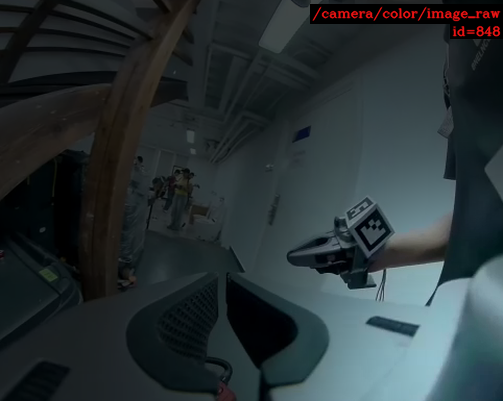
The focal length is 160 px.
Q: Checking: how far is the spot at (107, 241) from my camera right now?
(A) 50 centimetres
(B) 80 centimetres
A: (A)
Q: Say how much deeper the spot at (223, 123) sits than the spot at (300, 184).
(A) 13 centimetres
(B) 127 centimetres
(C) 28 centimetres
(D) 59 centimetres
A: (B)
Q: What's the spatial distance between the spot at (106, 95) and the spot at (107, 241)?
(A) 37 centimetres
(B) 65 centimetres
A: (B)
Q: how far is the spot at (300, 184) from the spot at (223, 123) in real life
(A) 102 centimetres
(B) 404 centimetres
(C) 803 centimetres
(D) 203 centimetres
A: (D)
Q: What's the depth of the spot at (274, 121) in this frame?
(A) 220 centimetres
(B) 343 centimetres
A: (A)
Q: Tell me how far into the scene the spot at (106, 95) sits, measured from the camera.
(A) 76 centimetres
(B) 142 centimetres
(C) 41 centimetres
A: (C)
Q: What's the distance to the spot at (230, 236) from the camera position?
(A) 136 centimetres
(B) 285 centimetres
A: (B)
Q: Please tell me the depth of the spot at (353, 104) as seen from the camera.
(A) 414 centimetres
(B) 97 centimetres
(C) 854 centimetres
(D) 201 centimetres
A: (B)
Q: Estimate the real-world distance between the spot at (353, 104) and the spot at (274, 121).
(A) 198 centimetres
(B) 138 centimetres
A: (B)
